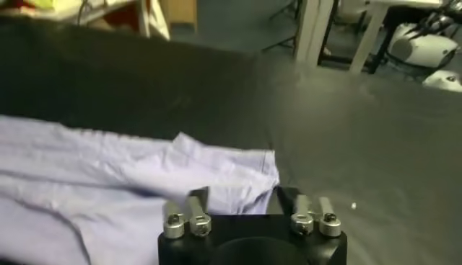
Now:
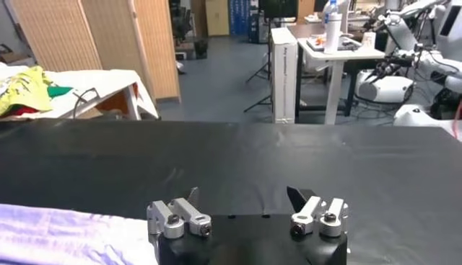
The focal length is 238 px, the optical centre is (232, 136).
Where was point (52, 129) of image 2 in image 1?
[53, 32]
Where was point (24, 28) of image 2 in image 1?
out of view
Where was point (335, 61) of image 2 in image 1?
[377, 4]
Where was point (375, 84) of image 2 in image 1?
[413, 42]
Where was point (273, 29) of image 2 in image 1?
out of view
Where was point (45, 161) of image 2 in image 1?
[44, 65]
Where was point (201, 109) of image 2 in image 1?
[217, 41]
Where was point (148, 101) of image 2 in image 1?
[161, 21]
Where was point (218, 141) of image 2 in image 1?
[232, 72]
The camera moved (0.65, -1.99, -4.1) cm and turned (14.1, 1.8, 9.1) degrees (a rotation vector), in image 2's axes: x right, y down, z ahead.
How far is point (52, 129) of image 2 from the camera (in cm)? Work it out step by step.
In image 1: (53, 32)
Lens distortion: small
With the camera's turn undone = (53, 32) rotated by (-14.1, -1.8, -9.1) degrees = (43, 123)
Disparity in x = 43 − 52 = -9 px, too small to triangulate
Depth ≈ 70.7 cm
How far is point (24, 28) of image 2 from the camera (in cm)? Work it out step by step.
In image 1: out of view, so can't triangulate
Depth ≈ 201.8 cm
